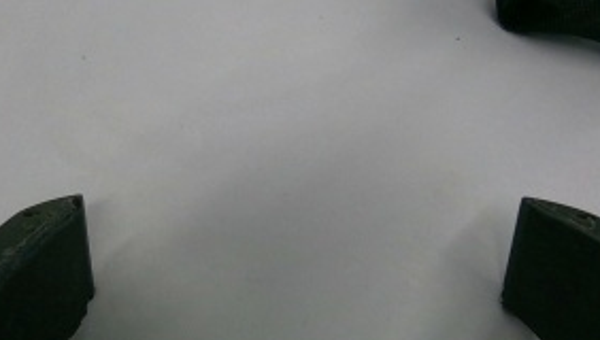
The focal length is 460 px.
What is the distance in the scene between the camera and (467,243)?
10.8 centimetres

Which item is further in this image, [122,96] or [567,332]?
[122,96]

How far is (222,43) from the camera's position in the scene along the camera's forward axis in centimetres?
13.1

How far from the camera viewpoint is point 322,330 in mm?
96

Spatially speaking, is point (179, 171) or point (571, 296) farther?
point (179, 171)

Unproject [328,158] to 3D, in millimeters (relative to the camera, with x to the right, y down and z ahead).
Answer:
(7, -3, 116)

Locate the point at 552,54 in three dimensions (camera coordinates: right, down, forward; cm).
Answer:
(7.1, -3.3, 13.8)

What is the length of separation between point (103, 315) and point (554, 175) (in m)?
0.111

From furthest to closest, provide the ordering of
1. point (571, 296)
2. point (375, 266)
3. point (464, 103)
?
point (464, 103)
point (375, 266)
point (571, 296)

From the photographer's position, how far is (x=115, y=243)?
0.101m

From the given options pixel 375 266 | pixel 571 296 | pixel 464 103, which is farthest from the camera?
pixel 464 103

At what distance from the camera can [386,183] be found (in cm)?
11.4

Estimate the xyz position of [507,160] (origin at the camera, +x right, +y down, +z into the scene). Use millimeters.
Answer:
(51, -2, 120)

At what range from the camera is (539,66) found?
13.5cm

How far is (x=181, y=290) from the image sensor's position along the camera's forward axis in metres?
0.098

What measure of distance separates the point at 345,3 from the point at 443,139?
5.2cm

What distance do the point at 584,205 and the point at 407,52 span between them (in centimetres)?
5.9

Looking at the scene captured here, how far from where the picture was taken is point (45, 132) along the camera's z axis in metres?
0.113

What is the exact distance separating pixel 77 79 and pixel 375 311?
9.7cm

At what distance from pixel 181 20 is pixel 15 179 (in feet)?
0.210

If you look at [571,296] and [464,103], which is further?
[464,103]

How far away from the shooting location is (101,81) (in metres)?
0.122

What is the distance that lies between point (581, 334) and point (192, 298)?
7.1 cm
